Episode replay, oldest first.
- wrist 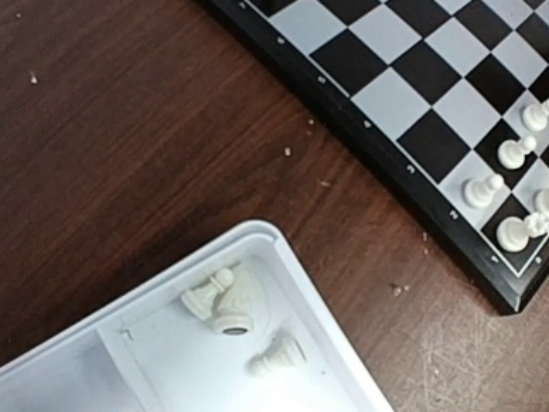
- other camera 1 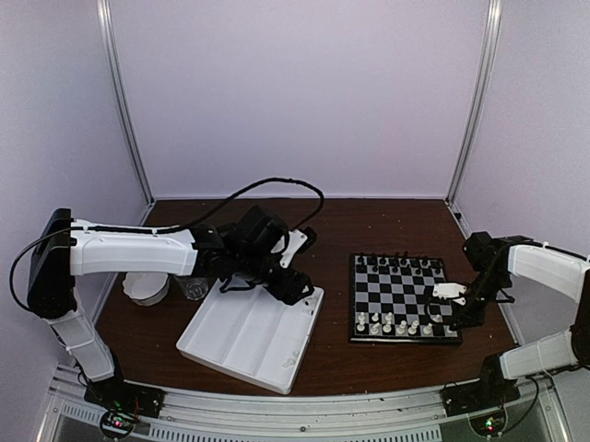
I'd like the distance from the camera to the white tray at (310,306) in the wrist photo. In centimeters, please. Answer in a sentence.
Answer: It's 19 centimeters away.
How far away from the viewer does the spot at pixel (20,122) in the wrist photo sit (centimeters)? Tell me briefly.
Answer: Roughly 24 centimeters from the viewpoint.
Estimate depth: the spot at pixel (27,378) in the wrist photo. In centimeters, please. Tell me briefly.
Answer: Somewhere near 20 centimeters.
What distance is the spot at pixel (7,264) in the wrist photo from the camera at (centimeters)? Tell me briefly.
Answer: 21 centimeters or so.
